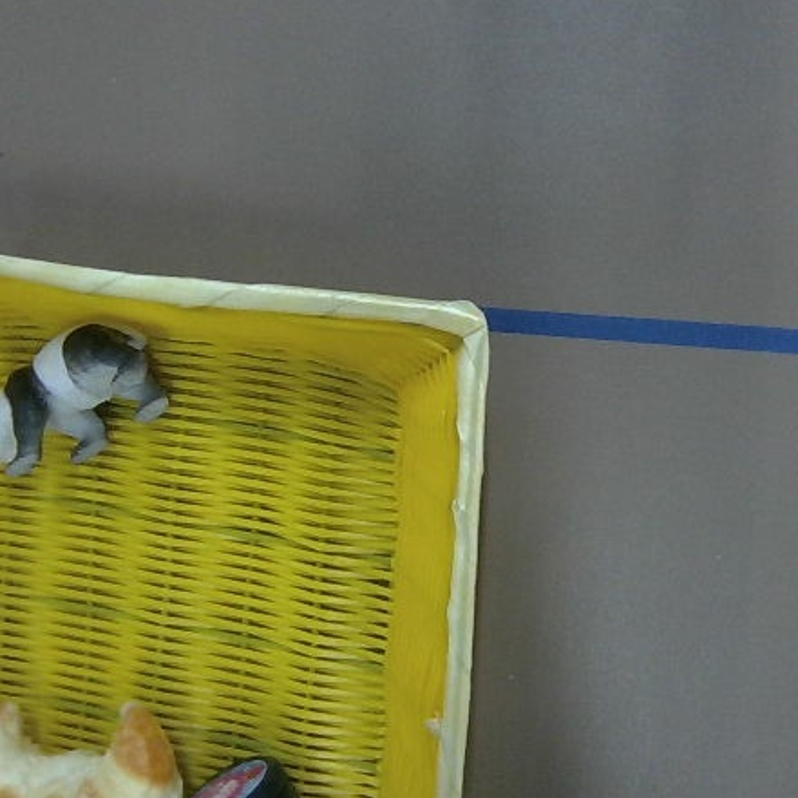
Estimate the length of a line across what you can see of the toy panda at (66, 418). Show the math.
Real size ≈ 4.5 cm
Edges: (32, 363), (91, 458)
Size in pixels = √((91 - 32)² + (458 - 363)²) = 112 px
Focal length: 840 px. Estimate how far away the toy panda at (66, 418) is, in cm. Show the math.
Depth = focal length · real size / size in pixels = 840 · 4.5 / 112 = 33.8 cm
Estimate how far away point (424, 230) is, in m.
0.351
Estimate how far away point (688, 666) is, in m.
0.346
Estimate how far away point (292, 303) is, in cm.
28.2
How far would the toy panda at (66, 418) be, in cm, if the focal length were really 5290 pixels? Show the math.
Depth = focal length · real size / size in pixels = 5290 · 4.5 / 112 = 212.5 cm
